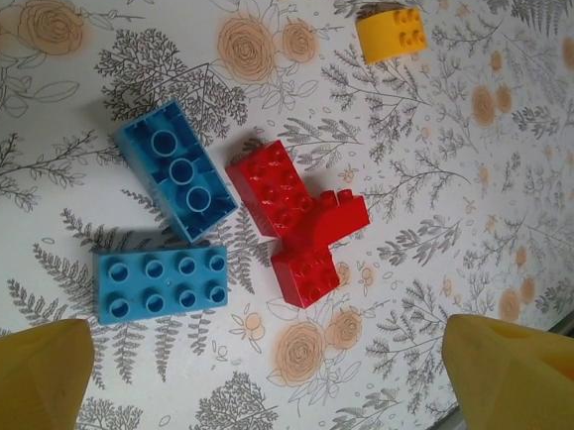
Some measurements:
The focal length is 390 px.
Suppose a laser rangefinder on the camera measures both. Which reflection returns sooner, the single yellow brick at x=391, y=35 or the studs-up blue brick at x=163, y=284?
the studs-up blue brick
Suppose the picture is reflected across a vertical line. Would the single yellow brick at x=391, y=35 then sit to the right or left of the overturned blue brick at x=178, y=171?
left
Trimming one side off the image so that the overturned blue brick at x=178, y=171 stays in, which side goes, the left or right?
right
From the camera's view, which way should the gripper move to get away from the single yellow brick at x=391, y=35: left or right?
left
If a depth image from this camera shows near things brighter, would the studs-up blue brick at x=163, y=284 appear darker than the single yellow brick at x=391, y=35?
no
